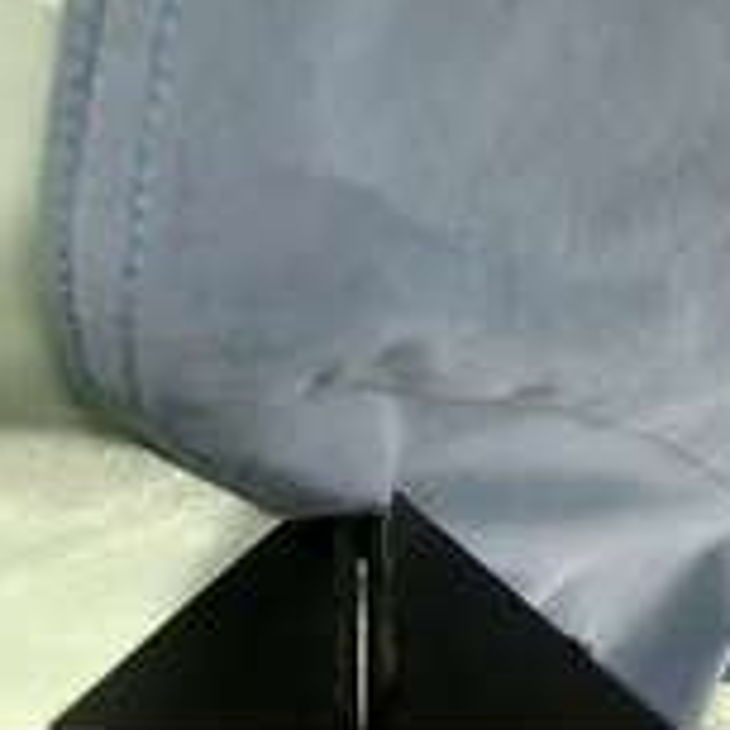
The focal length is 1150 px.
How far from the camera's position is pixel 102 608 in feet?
0.56

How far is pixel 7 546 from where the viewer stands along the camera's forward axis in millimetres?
156

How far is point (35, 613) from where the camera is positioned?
166 mm

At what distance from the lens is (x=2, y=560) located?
0.16 metres
